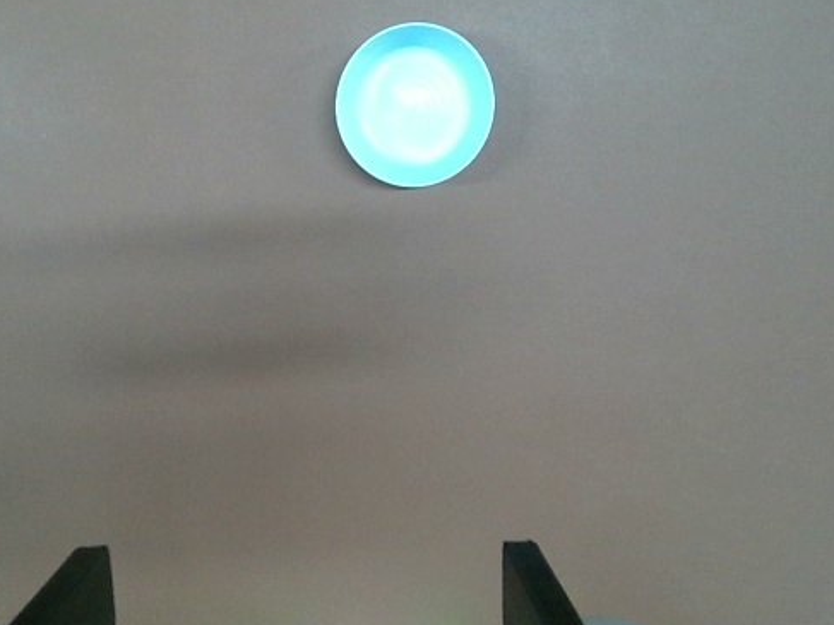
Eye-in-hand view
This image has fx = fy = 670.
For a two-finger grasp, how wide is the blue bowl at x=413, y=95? Approximately 0.123 meters
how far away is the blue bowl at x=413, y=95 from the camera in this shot Approximately 0.535 meters
